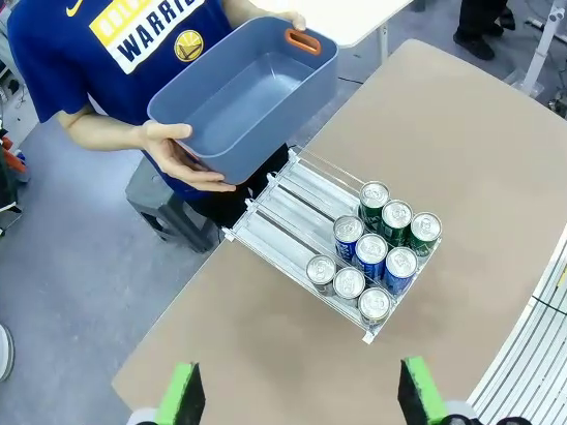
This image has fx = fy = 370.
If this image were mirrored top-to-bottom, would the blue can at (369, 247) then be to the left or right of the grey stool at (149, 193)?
right
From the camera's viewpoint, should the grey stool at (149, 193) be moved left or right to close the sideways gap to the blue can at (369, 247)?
right
